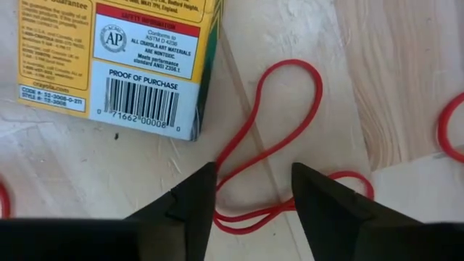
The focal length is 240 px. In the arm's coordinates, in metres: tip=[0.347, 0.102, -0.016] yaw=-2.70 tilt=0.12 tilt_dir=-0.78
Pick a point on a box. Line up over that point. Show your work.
Box: at (117, 54)
Going straight down, the gripper lands at: (254, 171)
Offset right in the picture ≈ -0.050 m
Offset up in the picture ≈ 0.050 m
Picture right, in the arm's axes = (cos(yaw), sin(yaw)) = (cos(-2.70), sin(-2.70)) = (-0.904, -0.427)
Picture up, in the arm's axes = (-sin(yaw), cos(yaw)) = (0.427, -0.904)
Move = offset right × picture right + offset up × picture up = -0.050 × (-0.904, -0.427) + 0.050 × (0.427, -0.904) = (0.067, -0.024) m
New position = tip + move = (0.347, 0.102) + (0.067, -0.024) = (0.414, 0.078) m
Length of the move = √(0.067² + (-0.024)²) = 0.071 m
Lined up to begin with (within 0.02 m)? 0.071 ≥ 0.02, so no
